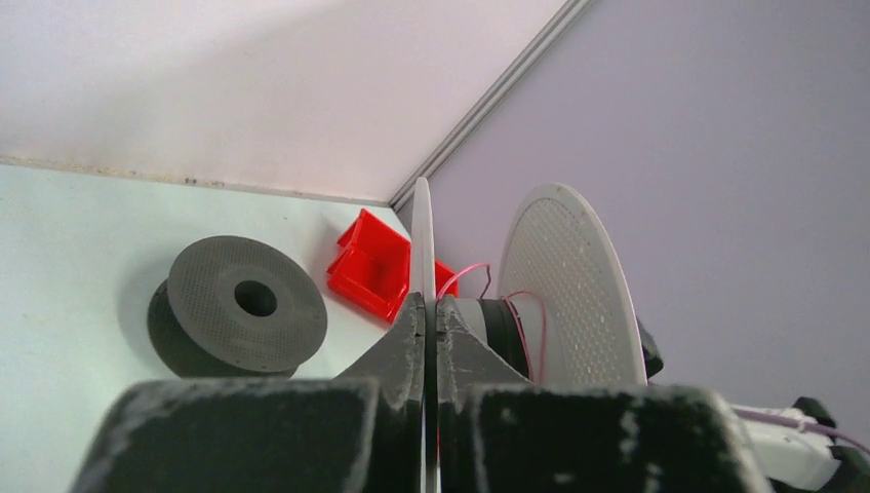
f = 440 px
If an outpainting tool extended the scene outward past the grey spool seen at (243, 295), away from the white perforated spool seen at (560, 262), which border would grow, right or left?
Left.
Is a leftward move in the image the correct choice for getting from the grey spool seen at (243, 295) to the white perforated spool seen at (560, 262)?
No.
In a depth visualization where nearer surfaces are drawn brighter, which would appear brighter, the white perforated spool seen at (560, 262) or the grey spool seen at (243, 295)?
The white perforated spool.
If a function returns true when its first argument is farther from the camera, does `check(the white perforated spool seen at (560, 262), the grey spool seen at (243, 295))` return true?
No.
